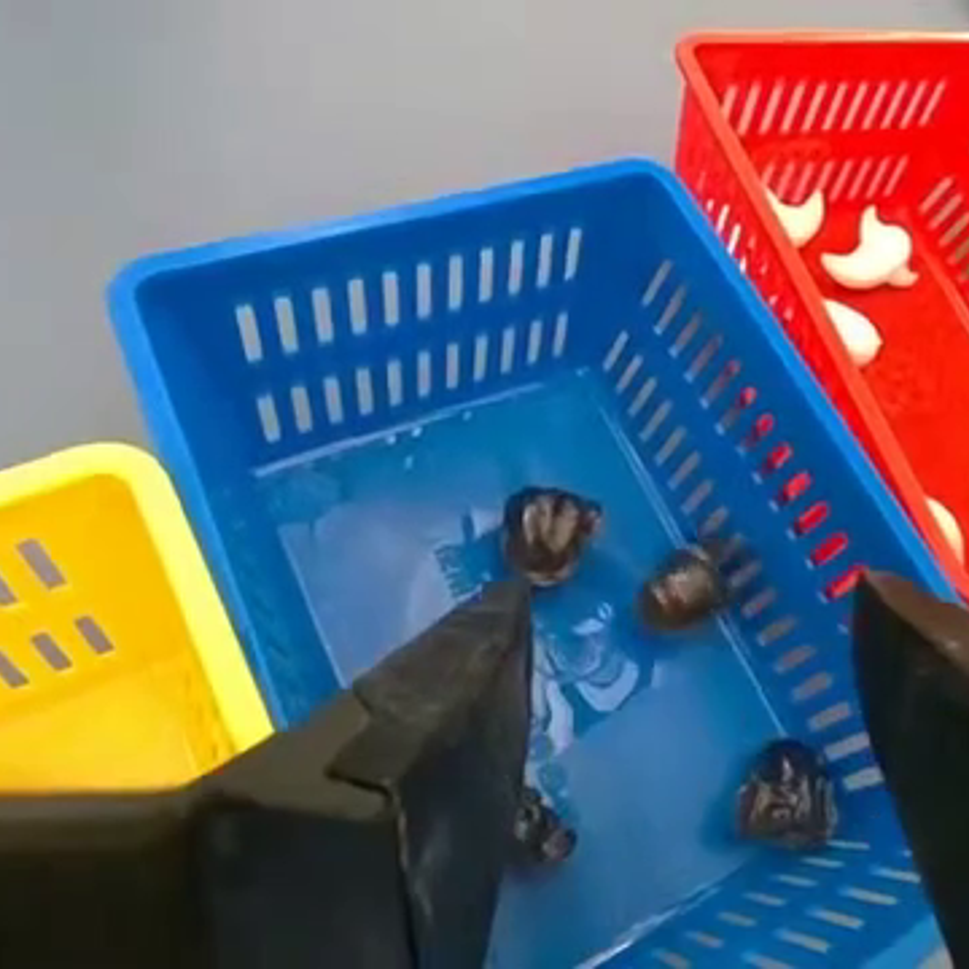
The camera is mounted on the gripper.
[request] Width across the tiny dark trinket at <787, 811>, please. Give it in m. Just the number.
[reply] 0.018
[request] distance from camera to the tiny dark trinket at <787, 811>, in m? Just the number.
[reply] 0.171
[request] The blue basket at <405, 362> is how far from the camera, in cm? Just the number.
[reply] 19.1
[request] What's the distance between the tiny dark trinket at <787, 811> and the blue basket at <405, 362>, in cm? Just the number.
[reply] 12.2
